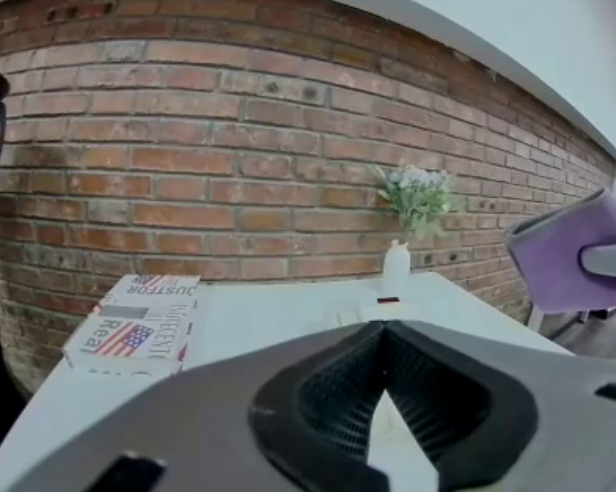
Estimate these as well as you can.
Give the depth of the cloth at pixel (575, 249) relative to the camera. Measure in cm. Just the number.
13
Give the depth of the point at (417, 99) relative to the camera. Measure in cm. Just the number.
51
Distance of the cloth at pixel (575, 249) relative to the point at (379, 301) (cm)? Just the number.
29
